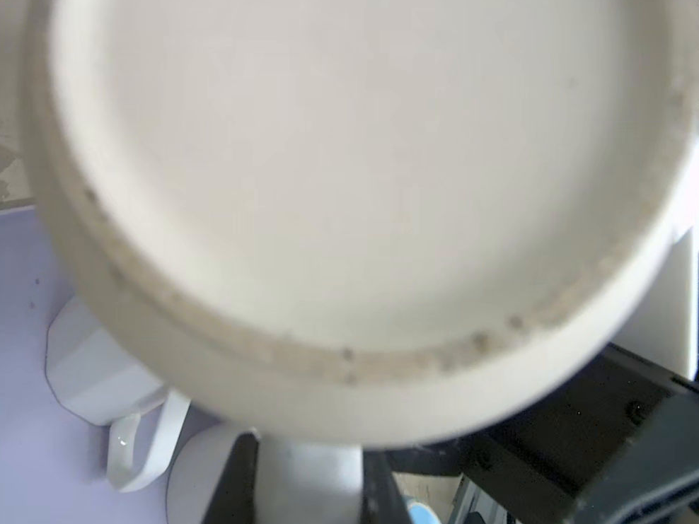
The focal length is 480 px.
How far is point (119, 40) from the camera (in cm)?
5.3
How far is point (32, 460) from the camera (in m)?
0.258
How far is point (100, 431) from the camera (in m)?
0.289
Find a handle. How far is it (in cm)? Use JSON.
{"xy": [129, 478], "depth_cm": 25.4}
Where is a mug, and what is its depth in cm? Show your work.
Pixel: (101, 384)
Edge pixels: (47, 345), (170, 461)
Size in the image = √((170 − 47)² + (461 − 345)²) = 169 px
True size ≈ 9.9 cm
Depth = focal length × true size / size in the image = 480 × 9.9 / 169 = 28.1 cm
